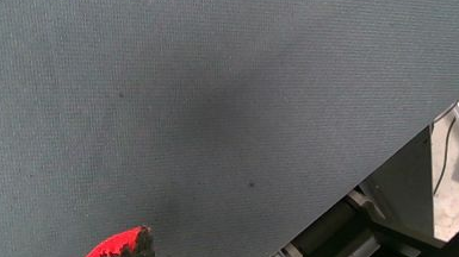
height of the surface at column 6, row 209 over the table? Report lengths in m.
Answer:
It's 0.000 m up.
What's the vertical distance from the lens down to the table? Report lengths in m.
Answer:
It's 0.154 m up.
